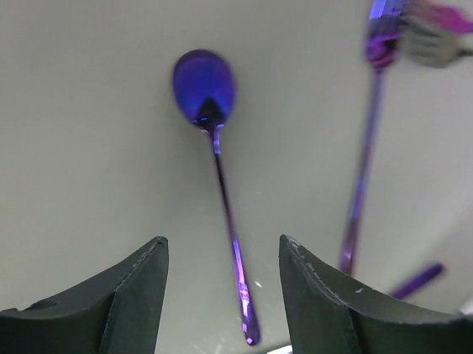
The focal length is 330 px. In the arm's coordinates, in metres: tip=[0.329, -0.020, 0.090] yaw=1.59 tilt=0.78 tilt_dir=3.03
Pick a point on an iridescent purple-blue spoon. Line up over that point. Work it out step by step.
Iridescent purple-blue spoon: pixel (203, 80)
Where the gripper would land: (209, 218)
Gap right in the picture: about -0.004 m
Gap up in the picture: about 0.091 m
Picture right, in the arm's axes = (cos(yaw), sin(yaw)) = (cos(1.59), sin(1.59)) = (-0.019, 1.000)
Picture up, in the arm's axes = (-sin(yaw), cos(yaw)) = (-1.000, -0.019)
Move = gap right * picture right + gap up * picture up = -0.004 * (-0.019, 1.000) + 0.091 * (-1.000, -0.019) = (-0.091, -0.006) m
New position = tip + move = (0.329, -0.020) + (-0.091, -0.006) = (0.238, -0.026) m
Distance to move = sqrt((-0.091)^2 + (-0.006)^2) = 0.091 m
Lined up already (within 0.02 m)? 0.091 >= 0.02, so no
